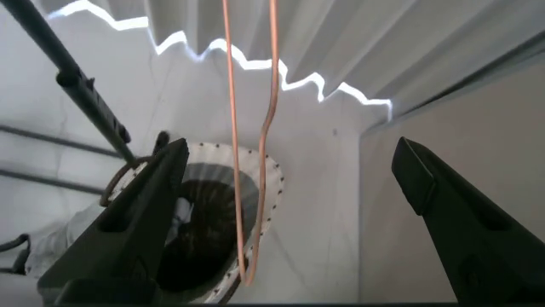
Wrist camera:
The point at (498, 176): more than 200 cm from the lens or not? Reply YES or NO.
NO
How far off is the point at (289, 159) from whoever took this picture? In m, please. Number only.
1.185
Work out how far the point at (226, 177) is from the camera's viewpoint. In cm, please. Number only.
88.1
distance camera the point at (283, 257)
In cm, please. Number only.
107.5
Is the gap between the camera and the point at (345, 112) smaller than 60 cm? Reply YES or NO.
NO
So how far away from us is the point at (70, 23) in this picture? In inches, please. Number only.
43.1
